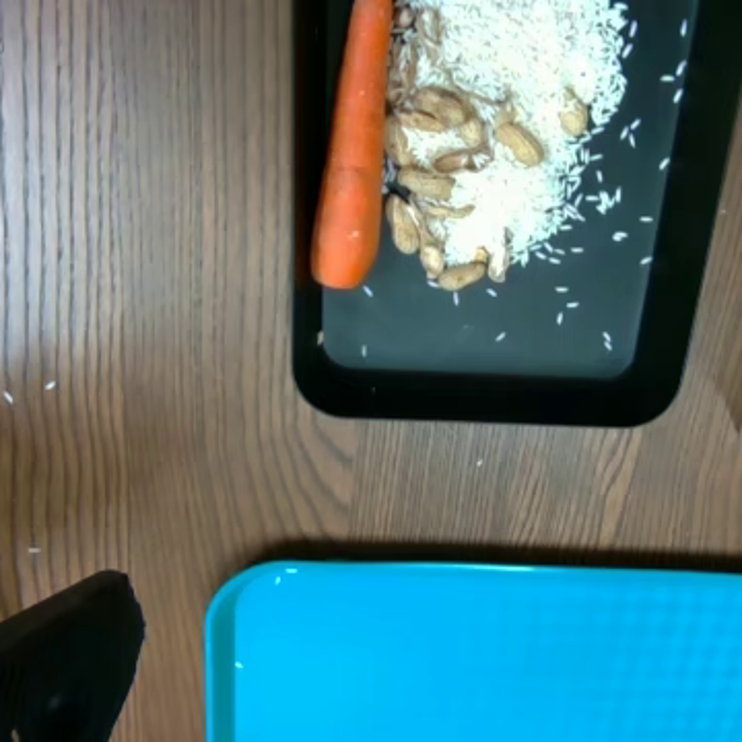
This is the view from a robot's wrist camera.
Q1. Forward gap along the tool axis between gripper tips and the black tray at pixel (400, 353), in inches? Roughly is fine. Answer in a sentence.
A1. For the fingertips to be even with the black tray at pixel (400, 353), the arm must advance 10 inches.

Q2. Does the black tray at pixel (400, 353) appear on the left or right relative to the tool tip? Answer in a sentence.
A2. With the gripper as reference, the black tray at pixel (400, 353) sits to the left.

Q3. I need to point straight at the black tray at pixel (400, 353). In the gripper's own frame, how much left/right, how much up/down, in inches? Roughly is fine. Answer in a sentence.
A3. It's 1 inch left and 3 inches down in the gripper's frame.

